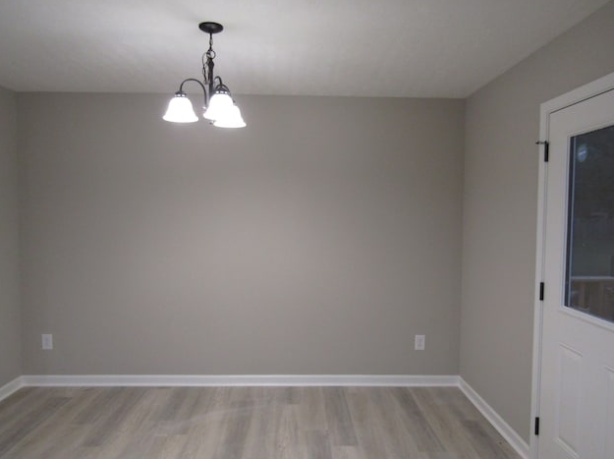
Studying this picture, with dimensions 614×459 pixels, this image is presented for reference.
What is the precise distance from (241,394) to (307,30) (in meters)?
2.80

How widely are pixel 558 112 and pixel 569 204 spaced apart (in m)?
0.52

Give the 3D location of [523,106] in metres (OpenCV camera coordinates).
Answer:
(1.41, -0.80, 2.56)

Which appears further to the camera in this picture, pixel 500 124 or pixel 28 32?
pixel 500 124

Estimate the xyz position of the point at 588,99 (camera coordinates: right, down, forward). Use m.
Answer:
(1.41, -0.65, 1.97)

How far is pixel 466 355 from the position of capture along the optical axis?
3416mm

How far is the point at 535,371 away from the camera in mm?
2401

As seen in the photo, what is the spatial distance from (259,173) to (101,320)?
1903 mm

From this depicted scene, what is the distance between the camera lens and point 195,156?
3.42 meters

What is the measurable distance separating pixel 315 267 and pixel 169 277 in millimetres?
1292

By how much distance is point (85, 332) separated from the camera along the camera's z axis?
346cm

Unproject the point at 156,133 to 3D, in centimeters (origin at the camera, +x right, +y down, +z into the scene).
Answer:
(-130, -83, 340)

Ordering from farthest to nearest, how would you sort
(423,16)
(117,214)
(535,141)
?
(117,214), (535,141), (423,16)

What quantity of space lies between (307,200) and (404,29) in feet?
5.36

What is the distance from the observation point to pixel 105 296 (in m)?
3.46

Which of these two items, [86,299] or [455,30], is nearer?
[455,30]

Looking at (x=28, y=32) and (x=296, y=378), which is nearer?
(x=28, y=32)

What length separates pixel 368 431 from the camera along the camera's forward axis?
9.11 ft

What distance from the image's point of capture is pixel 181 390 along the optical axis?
3381mm

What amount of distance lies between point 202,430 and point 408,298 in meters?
1.97

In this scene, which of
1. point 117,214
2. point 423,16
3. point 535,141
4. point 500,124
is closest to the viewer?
point 423,16

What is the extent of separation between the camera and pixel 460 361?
3531 mm

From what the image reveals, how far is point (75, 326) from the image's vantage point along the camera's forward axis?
3.46 metres
